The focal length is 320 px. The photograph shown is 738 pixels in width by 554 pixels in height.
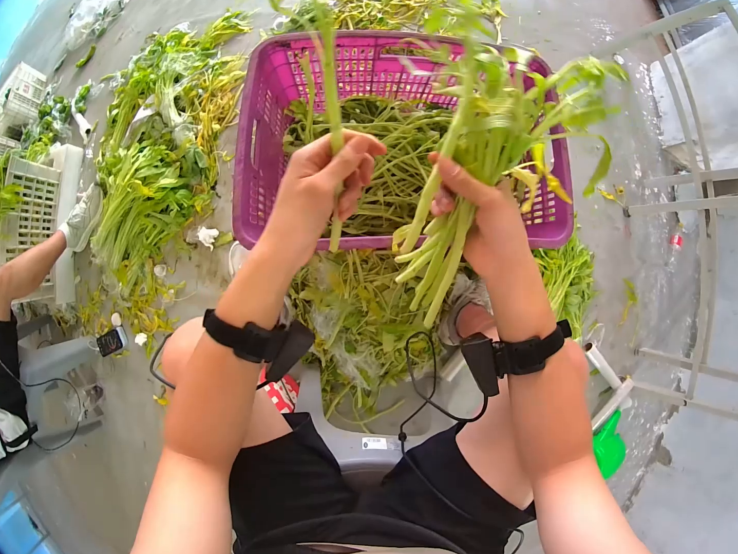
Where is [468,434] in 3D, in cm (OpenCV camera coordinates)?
(13.1, 21.7, 37.7)

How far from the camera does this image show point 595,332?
90.7 cm

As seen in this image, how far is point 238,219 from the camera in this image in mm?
487

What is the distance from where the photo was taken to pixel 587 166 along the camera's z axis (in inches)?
34.25

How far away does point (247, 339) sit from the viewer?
0.892 ft

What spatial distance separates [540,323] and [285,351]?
26.2 centimetres

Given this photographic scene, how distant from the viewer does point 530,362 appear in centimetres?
27.9

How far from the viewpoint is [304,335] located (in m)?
0.321

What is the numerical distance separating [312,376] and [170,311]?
53.5cm

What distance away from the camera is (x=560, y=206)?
0.525 meters

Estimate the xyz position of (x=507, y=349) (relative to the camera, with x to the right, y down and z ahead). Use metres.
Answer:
(0.143, 0.077, 0.301)

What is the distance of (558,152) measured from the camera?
50.3 cm

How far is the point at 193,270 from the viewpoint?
0.878 meters

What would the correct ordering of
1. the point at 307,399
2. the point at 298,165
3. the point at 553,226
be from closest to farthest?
the point at 298,165 → the point at 553,226 → the point at 307,399

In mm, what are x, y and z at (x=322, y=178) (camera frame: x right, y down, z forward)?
(-40, -83, 256)

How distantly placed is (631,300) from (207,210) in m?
1.547

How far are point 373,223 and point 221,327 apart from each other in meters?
0.567

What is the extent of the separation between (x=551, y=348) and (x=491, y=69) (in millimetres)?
300

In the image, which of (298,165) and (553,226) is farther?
(553,226)

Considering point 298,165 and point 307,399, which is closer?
point 298,165

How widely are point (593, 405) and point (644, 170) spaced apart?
99.7cm

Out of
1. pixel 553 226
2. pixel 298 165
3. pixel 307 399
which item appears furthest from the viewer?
pixel 307 399
